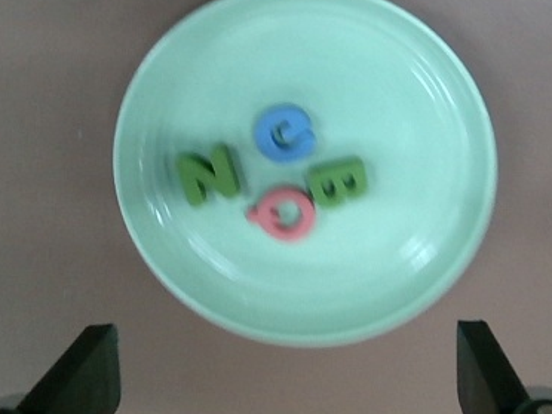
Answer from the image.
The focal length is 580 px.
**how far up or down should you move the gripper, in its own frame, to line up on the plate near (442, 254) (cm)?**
3.0 down

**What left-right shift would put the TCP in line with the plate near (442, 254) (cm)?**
7.6 right

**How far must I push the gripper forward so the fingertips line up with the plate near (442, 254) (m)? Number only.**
0.147

